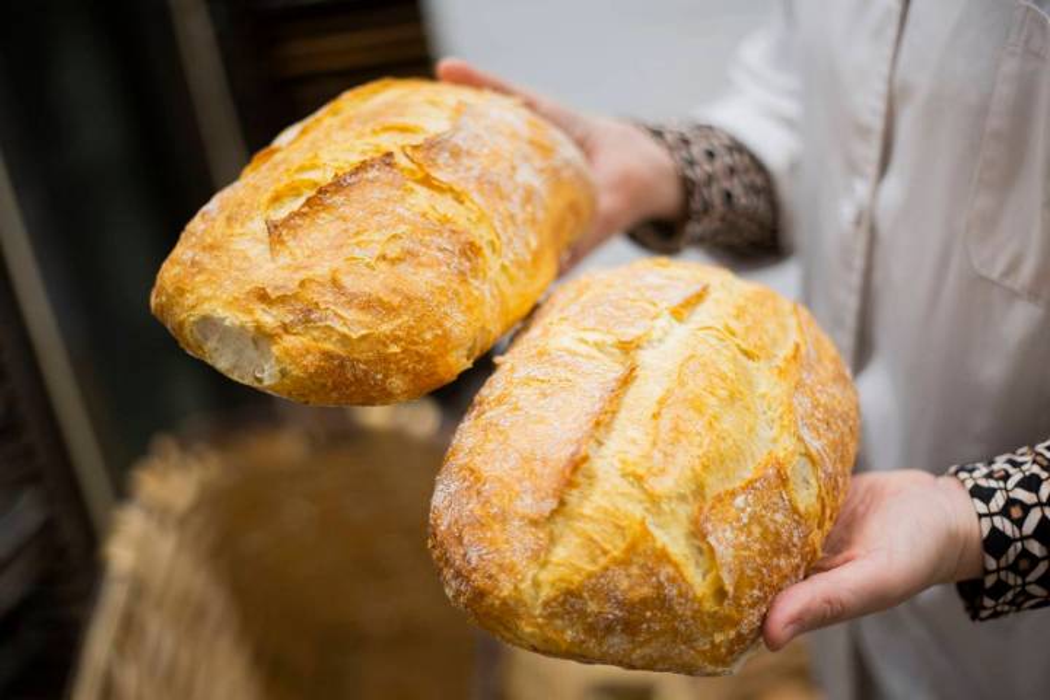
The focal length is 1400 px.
[request] Quick check: width of the bread loaf at (x=375, y=242)?
[reply] ~0.167m
[request] depth from camera for the bread loaf at (x=375, y=242)
[reply] ~0.776m
